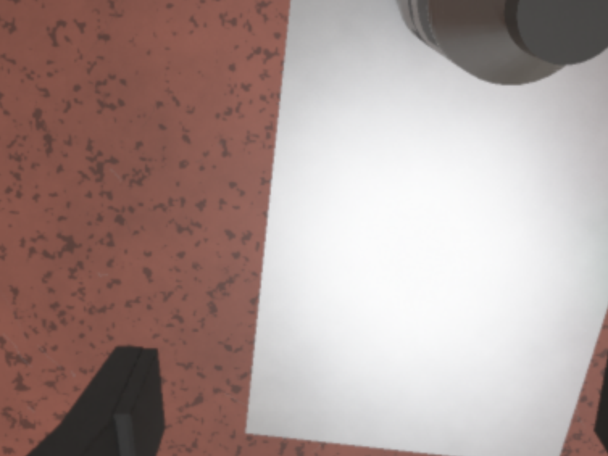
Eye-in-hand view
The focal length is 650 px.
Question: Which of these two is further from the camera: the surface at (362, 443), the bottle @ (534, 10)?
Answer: surface at (362, 443)

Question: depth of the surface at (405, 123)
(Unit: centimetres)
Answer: 35.3

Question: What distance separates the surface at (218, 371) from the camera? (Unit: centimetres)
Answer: 41.6

